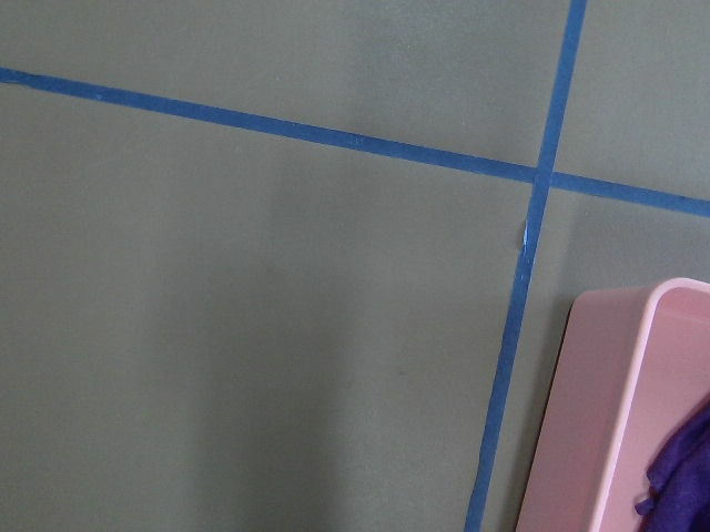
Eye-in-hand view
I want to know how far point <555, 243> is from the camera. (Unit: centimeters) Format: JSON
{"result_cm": 32.2}
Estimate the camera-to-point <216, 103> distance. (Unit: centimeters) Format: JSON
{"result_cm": 32.7}
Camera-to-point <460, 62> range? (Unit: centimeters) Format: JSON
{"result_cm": 32.3}
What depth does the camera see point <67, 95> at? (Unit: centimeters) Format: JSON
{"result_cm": 33.0}
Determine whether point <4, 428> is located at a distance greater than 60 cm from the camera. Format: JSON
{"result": false}
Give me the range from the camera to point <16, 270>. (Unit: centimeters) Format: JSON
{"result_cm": 33.1}
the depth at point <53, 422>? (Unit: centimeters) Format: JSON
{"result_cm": 32.8}
